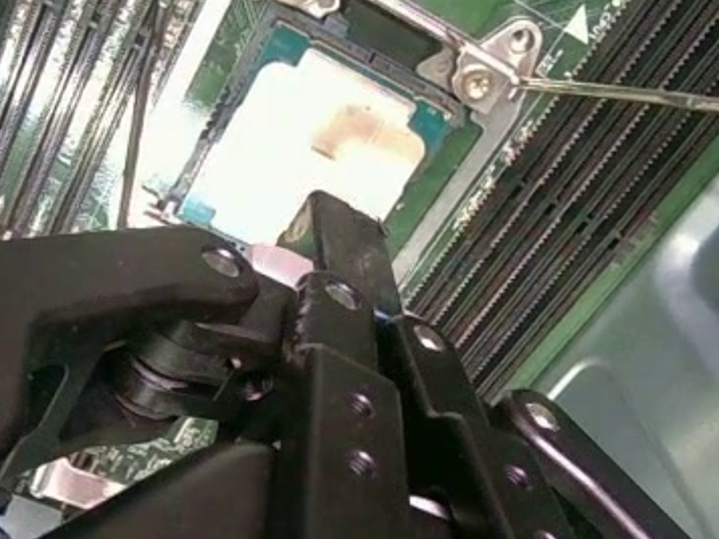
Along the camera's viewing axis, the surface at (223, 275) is 10.8 centimetres out.
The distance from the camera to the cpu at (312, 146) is 18.6 centimetres.
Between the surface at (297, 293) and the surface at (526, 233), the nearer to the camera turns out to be the surface at (297, 293).
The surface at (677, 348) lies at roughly 20.0 centimetres from the camera.
